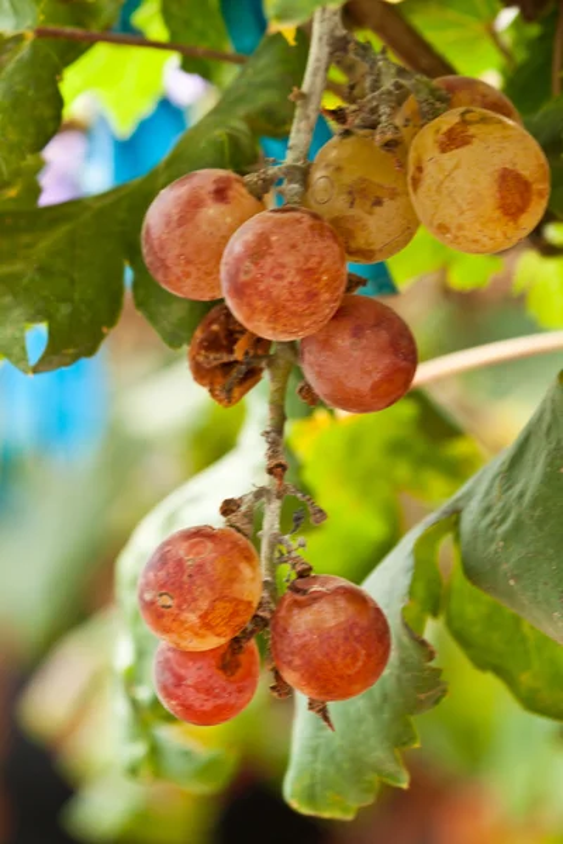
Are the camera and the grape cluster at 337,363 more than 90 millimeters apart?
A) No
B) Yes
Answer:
B)
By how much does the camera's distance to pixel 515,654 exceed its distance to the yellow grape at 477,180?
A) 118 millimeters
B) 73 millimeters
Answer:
B)
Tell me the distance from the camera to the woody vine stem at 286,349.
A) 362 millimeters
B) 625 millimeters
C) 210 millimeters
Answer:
C)
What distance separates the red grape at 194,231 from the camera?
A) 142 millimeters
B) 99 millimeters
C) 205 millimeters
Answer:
C)
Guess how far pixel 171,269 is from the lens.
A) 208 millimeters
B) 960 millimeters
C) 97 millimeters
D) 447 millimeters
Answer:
A)
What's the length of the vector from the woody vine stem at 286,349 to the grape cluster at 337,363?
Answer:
11 millimeters
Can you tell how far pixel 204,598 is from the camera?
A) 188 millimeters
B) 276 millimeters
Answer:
A)
